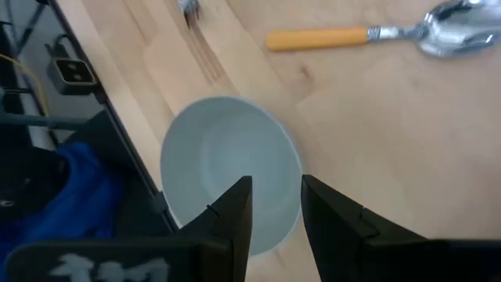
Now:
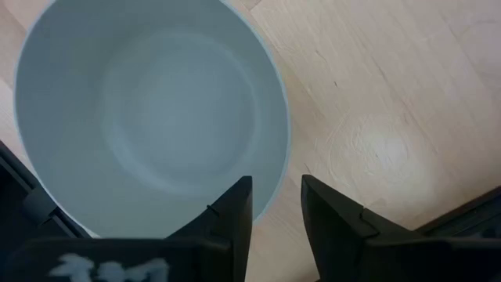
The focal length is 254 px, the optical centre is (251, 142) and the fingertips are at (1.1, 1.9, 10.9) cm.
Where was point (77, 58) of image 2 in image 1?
[195, 131]
